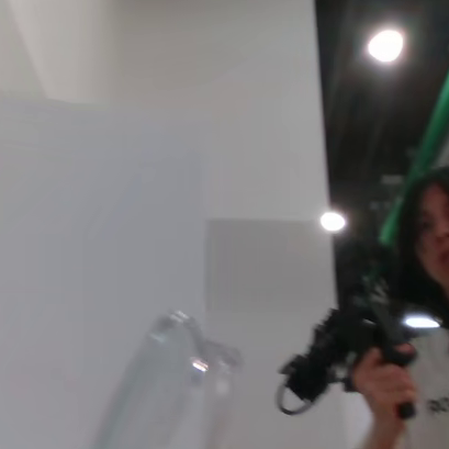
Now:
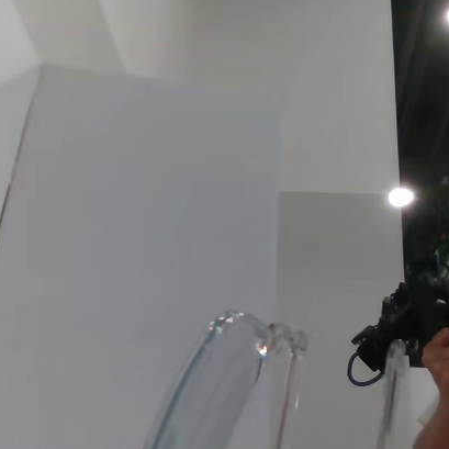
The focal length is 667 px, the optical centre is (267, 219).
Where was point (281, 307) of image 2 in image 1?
[211, 337]
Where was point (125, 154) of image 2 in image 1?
[41, 182]
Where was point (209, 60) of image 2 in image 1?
[135, 86]
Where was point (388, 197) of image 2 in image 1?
[319, 221]
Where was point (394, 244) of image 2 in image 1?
[323, 270]
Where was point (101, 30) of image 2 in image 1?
[19, 53]
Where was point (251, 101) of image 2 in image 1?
[176, 128]
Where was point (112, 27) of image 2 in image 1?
[31, 51]
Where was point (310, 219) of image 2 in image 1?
[239, 245]
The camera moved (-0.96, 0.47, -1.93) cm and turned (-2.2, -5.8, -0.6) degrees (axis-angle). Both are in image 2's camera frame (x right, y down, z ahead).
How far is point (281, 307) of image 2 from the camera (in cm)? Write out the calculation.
Match in image 1: (211, 337)
Lens distortion: small
Without the rotation = (211, 337) rotated by (2.2, 5.8, 0.6) degrees = (278, 310)
Disparity in x = 278 - 281 = -3 px, too small to triangulate
Estimated depth ≈ 203.4 cm
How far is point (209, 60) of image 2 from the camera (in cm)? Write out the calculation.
Match in image 1: (135, 86)
Lens distortion: small
Without the rotation = (135, 86) rotated by (2.2, 5.8, 0.6) degrees = (205, 60)
Disparity in x = 205 - 209 = -4 px, too small to triangulate
Estimated depth ≈ 249.7 cm
